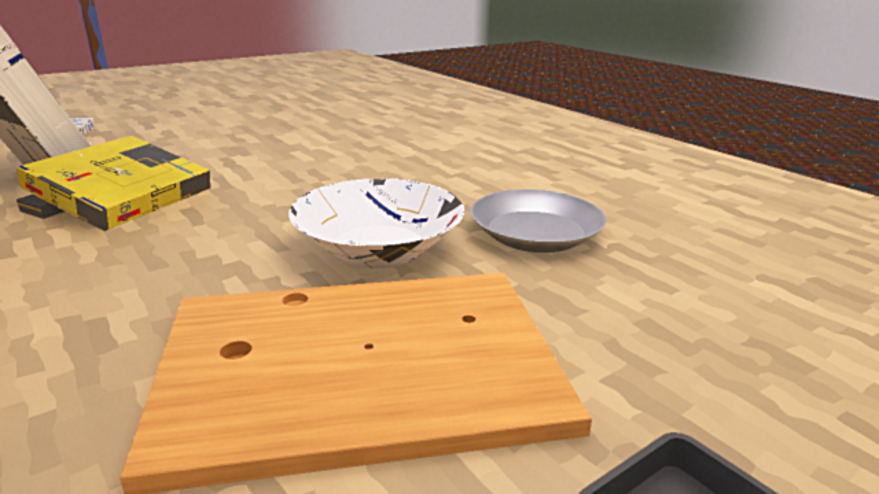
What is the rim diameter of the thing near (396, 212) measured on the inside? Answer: 12.1 cm
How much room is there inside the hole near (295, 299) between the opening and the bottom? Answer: 0.5 cm
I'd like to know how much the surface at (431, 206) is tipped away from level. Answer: 47 degrees
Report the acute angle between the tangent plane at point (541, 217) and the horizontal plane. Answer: 2 degrees
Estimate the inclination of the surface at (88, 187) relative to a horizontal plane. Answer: 10 degrees
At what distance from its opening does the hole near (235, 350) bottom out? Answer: 0.9 cm
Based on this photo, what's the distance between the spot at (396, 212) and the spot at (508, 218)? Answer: 9.1 cm
